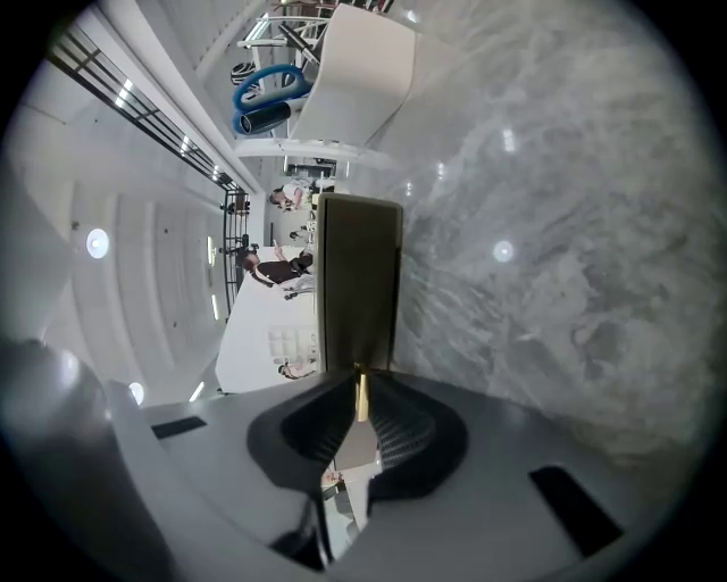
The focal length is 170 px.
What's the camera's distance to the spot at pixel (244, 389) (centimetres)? 362 cm
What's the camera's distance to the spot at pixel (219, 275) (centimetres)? 629 cm
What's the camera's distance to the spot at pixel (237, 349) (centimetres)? 341 cm
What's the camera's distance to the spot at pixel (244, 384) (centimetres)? 359 cm
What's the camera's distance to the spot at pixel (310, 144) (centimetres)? 238 cm
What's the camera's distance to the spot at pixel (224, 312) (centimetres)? 667 cm
